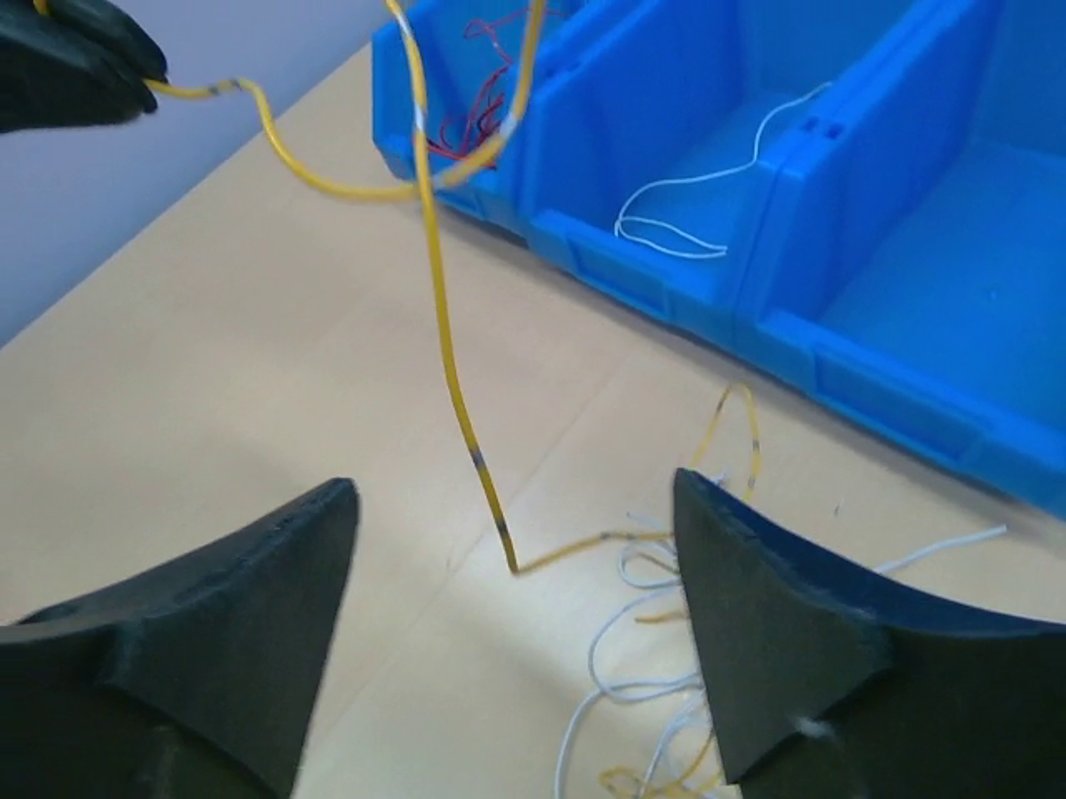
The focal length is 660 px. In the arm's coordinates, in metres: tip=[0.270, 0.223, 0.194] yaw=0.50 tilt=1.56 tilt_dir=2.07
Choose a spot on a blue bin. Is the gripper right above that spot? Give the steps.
Blue bin: pixel (905, 290)
Where the gripper would land: (636, 694)
Offset right in the image ~ 0.167 m
Offset up in the image ~ 0.186 m
Image right, in the arm's axes = (cos(yaw), sin(yaw)) = (cos(0.50), sin(0.50)) = (0.878, 0.479)
Image up, in the arm's axes = (-sin(yaw), cos(yaw)) = (-0.479, 0.878)
Move = offset right * image right + offset up * image up = 0.167 * (0.878, 0.479) + 0.186 * (-0.479, 0.878) = (0.058, 0.243) m
New position = tip + move = (0.270, 0.223) + (0.058, 0.243) = (0.328, 0.466) m
Distance to move = sqrt(0.058**2 + 0.243**2) = 0.250 m
Lined up (within 0.02 m)? 0.250 >= 0.02, so no
